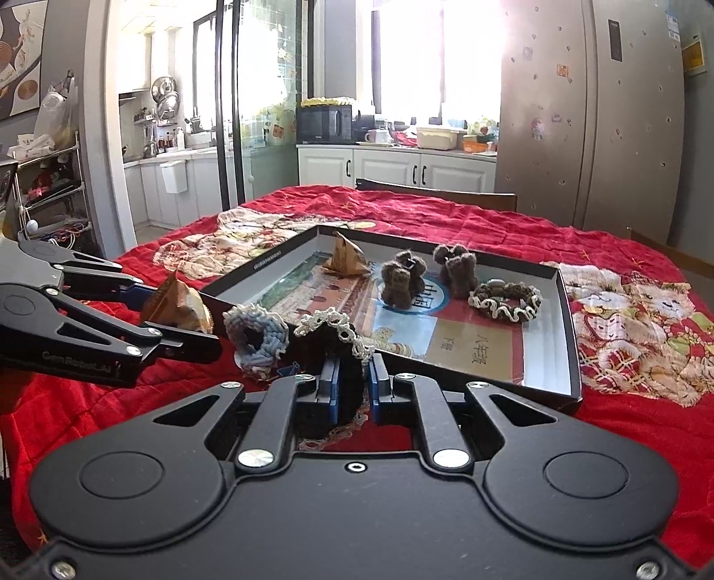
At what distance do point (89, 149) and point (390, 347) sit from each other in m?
1.51

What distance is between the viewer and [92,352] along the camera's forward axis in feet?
0.35

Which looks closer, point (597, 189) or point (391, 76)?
point (597, 189)

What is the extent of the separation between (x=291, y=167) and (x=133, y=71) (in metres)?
2.66

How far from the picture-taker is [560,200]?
1228 mm

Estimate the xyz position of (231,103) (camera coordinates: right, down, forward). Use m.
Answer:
(-0.745, -1.067, 1.708)

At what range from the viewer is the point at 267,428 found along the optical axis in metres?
0.07

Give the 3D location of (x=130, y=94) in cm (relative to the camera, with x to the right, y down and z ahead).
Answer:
(-268.5, -222.0, 283.1)

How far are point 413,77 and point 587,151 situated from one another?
145.2 cm

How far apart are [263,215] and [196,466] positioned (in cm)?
63.3

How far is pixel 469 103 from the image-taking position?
1.94 metres

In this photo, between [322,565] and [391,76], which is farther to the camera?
[391,76]

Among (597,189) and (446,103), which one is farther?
(446,103)

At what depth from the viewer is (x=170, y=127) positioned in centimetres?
322.8

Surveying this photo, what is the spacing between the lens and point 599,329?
28.4cm

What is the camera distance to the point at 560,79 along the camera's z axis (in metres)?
1.01

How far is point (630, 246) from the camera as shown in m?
0.49
